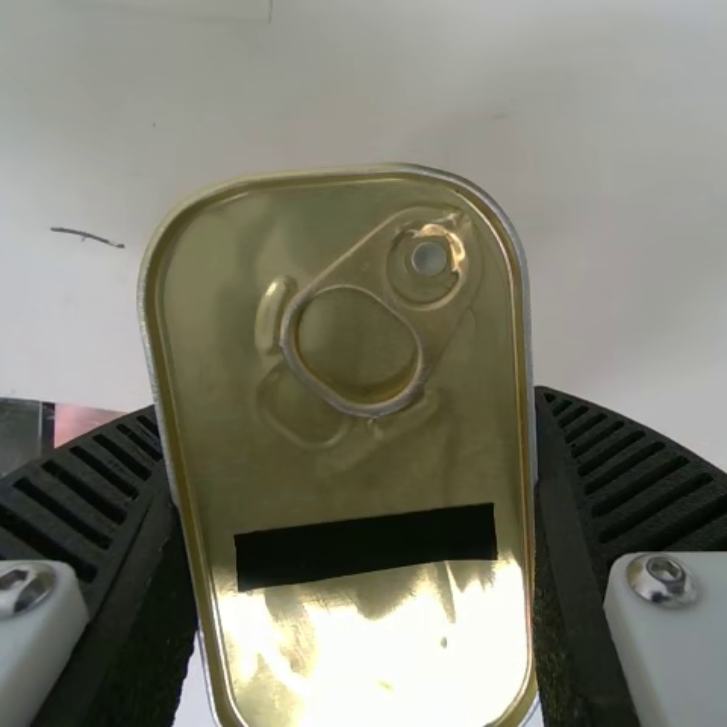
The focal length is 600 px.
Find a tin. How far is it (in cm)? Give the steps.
Pixel: (343, 455)
Edge pixels: (167, 459), (533, 442)
Size in the image = √((533 - 167)² + (459 - 442)²) = 366 px
Physical size ≈ 5.3 cm
Distance from the camera = focal length × physical size / size in the image = 600 × 5.3 / 366 = 8.7 cm
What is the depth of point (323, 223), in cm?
8.2
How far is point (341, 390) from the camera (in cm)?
8.5
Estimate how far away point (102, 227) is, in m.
0.188
